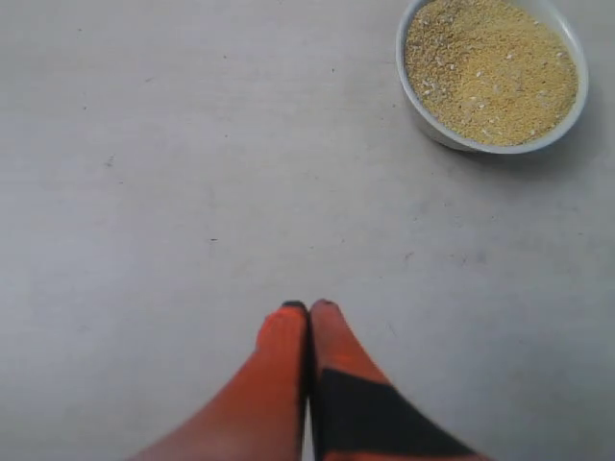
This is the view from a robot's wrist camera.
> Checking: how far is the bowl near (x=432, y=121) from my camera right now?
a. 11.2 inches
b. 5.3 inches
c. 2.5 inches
a.
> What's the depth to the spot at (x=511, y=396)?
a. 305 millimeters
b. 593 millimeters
a.
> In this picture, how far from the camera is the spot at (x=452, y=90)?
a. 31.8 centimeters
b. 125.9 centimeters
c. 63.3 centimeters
a.
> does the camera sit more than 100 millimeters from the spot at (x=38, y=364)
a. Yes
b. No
a.
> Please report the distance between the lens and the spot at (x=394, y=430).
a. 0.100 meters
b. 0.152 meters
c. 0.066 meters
c.
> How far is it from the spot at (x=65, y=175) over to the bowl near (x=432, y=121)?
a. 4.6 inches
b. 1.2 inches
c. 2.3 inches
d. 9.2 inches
d.
